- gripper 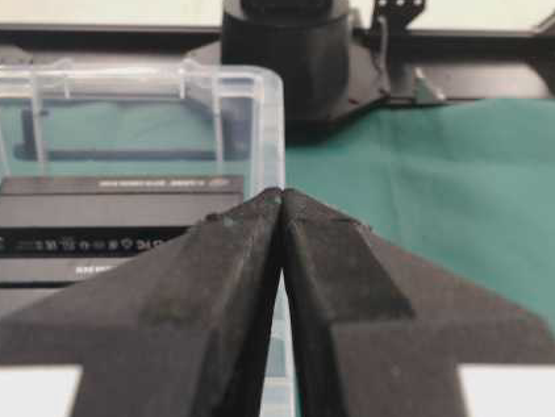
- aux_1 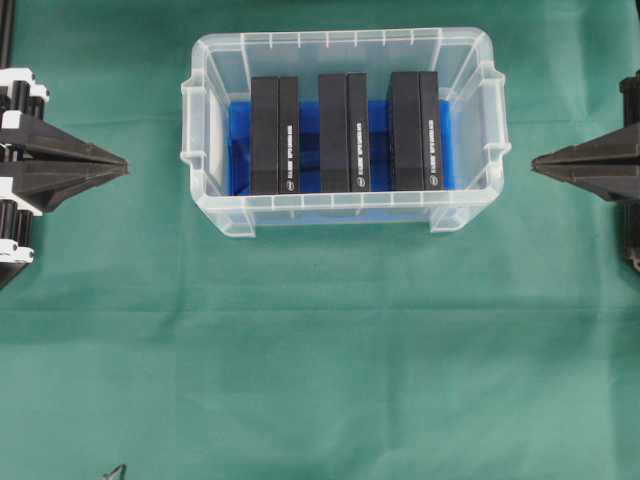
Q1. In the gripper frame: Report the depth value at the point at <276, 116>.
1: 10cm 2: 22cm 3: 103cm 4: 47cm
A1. 4

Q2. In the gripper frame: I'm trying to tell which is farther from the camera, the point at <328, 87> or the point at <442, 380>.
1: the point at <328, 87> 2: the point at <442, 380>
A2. 1

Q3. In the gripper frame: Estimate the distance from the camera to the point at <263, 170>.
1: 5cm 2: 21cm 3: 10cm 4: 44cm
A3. 4

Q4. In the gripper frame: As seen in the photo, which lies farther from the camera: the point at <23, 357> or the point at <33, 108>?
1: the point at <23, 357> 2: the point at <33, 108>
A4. 2

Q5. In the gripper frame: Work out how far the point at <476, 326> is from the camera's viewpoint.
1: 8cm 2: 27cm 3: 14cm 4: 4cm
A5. 1

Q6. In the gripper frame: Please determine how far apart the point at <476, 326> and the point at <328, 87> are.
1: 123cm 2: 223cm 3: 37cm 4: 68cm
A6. 4

